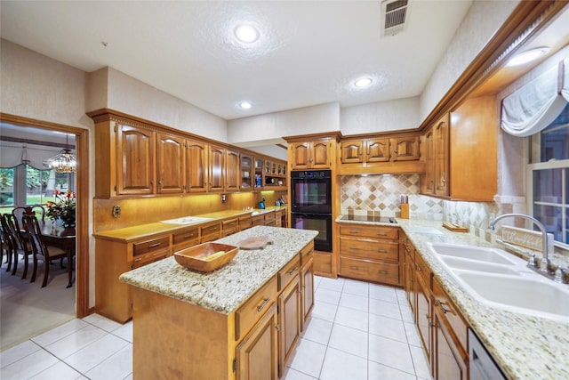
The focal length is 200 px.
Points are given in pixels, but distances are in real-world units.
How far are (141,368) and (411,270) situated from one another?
2.33 meters

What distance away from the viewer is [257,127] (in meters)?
3.62

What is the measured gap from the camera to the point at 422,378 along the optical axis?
1.48 m

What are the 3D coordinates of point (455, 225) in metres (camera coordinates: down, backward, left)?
(0.42, -2.37, -2.04)

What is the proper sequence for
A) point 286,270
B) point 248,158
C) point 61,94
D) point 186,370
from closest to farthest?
point 186,370
point 286,270
point 61,94
point 248,158

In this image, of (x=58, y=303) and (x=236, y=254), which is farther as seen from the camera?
(x=58, y=303)

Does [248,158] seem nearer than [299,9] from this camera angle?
No

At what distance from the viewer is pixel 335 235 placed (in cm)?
306

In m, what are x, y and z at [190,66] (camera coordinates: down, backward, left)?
(-1.35, -2.17, 1.03)

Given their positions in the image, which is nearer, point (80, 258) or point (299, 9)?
point (299, 9)

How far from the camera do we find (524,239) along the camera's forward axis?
1.43 meters

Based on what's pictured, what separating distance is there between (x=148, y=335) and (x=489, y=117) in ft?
9.65

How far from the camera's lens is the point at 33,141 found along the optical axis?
4.33 m

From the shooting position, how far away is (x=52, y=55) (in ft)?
6.57

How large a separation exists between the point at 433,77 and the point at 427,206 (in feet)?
5.82

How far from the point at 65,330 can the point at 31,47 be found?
2784mm

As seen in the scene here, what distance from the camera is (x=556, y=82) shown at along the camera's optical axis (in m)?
1.15

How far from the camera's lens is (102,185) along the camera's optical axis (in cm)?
221

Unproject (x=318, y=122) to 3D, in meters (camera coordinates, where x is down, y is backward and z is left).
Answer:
(-1.07, -3.14, -0.54)

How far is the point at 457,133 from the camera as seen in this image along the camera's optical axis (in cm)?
184

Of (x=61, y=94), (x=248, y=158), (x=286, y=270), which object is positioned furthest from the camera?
(x=248, y=158)

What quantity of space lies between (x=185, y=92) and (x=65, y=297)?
311cm

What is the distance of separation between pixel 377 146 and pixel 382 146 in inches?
2.9
